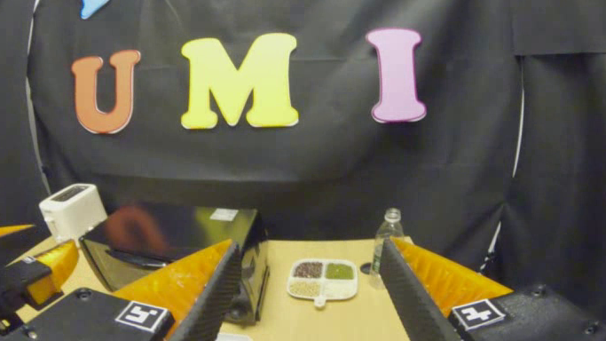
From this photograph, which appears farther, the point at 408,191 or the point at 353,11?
the point at 408,191

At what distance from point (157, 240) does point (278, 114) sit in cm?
49.5

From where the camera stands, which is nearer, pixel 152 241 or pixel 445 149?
pixel 152 241

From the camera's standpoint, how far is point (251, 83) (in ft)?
2.475

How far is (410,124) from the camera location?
75.5cm

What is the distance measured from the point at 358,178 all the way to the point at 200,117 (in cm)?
50.3

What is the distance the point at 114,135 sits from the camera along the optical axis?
80.1 cm

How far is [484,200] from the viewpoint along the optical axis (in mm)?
812

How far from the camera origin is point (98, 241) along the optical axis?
428mm

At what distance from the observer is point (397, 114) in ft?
2.441

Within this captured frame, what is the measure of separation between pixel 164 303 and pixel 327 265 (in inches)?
25.29

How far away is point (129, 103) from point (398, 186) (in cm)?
89.4

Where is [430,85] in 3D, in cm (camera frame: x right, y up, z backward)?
(36.3, 26.2, -71.2)

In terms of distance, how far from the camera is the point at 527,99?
2.112 ft

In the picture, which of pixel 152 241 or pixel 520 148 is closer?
pixel 152 241

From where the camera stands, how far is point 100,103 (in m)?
0.771

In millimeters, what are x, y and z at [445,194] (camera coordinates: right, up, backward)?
(447, -100, -817)

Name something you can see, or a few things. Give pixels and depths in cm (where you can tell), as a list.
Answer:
- divided snack tray [322, 279]: 63.0 cm
- clear water bottle [389, 233]
- oven [171, 243]: 46.5 cm
